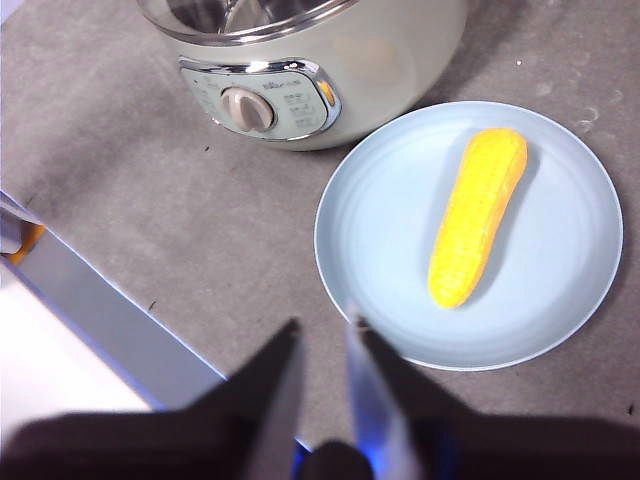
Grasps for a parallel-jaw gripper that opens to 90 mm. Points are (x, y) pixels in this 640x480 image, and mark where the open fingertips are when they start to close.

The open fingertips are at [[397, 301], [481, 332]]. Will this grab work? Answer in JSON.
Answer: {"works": false, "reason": "slips"}

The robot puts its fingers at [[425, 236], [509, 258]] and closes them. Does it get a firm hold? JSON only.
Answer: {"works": true}

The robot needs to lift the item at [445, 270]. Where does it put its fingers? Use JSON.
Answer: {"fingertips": [[434, 214], [514, 238]]}

